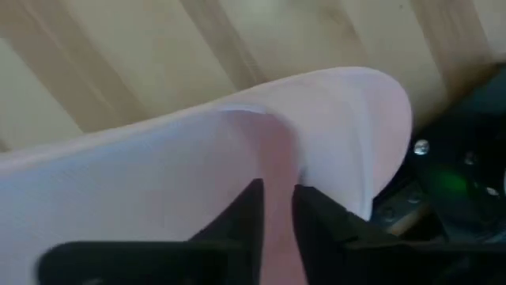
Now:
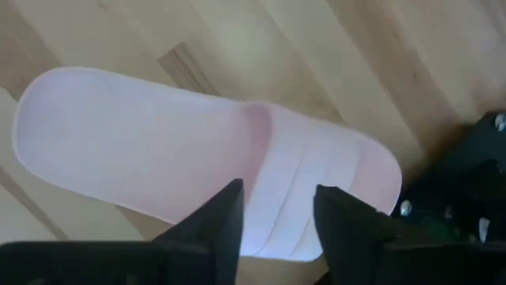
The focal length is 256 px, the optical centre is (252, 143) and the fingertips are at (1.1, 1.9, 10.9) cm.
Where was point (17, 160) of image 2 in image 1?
out of view
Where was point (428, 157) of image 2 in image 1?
[449, 98]
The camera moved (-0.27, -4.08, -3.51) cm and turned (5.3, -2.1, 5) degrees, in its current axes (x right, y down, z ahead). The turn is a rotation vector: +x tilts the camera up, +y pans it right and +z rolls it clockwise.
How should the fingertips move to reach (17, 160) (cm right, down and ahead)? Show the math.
Same point in image 1: out of view, so can't triangulate
Depth ≈ 17.4 cm
Right of the camera ≈ -16.2 cm
Down from the camera ≈ 1.2 cm
Offset = (right, down, depth) − fingertips = (-16.2, 1.2, 17.4) − (1.1, 1.9, 10.9) = (-17.3, -0.7, 6.5) cm
If I closed now, would that point be between the fingertips? no
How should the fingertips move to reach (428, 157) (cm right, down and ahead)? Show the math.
Same point in image 1: (449, 98)
Lens distortion: small
Corrected for the turn = (449, 98) rotated by (-5.3, 2.1, -5) degrees = (457, 104)
Disparity in y = 104 − 157 = -53 px
Pixels from centre = 104 − 143 = -39 px
Depth = (focal length × move down − pixels from centre × move ahead) ÷ disparity = (256 × (-4.08) − (-39) × (-3.51)) ÷ (-53) = (-1044.48 − 136.89) ÷ (-53) = -1181.37 ÷ (-53) = 22.3 cm
Right of the camera ≈ 15.5 cm
Down from the camera ≈ 1.2 cm
Offset = (right, down, depth) − fingertips = (15.5, 1.2, 22.3) − (1.1, 1.9, 10.9) = (14.4, -0.7, 11.4) cm
If I closed now, would that point be between the fingertips? no
